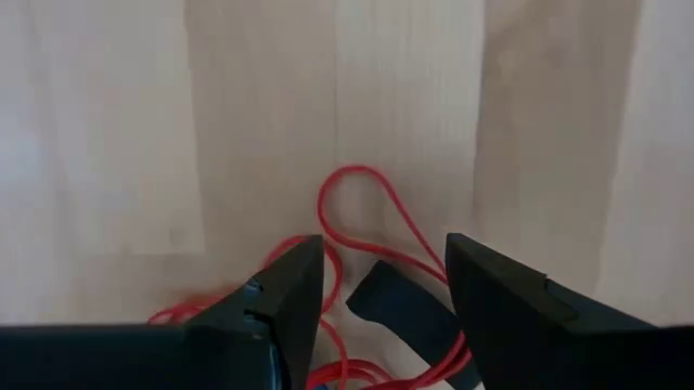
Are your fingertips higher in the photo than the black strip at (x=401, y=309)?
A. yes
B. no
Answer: A.
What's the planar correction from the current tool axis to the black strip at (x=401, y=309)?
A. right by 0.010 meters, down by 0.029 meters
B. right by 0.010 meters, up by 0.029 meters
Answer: A.
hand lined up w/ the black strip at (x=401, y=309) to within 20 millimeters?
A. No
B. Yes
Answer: A.
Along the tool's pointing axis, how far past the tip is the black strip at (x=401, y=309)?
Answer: 0.010 meters
